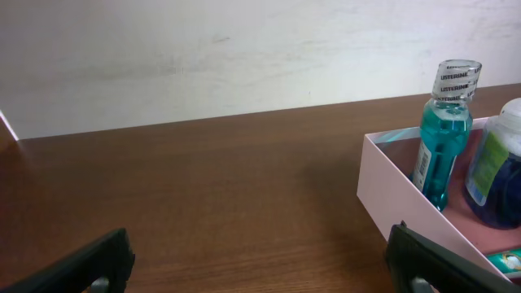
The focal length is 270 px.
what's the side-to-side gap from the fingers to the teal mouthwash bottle 16.8 cm to the right, approximately.
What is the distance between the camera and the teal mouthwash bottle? It's roughly 23.8 cm from the lens.
